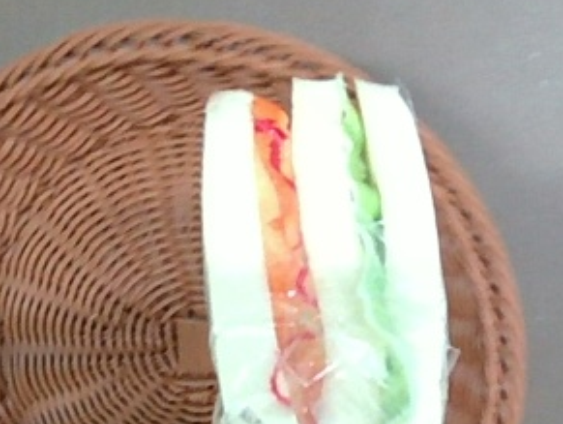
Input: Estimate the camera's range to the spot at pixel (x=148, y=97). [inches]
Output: 13.9 in
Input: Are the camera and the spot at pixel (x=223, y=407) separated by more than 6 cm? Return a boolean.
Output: true
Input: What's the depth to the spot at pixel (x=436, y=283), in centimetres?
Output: 14.7 cm
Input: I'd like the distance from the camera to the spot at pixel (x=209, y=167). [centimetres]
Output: 16.7 cm
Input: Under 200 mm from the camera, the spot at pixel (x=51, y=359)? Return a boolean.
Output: false
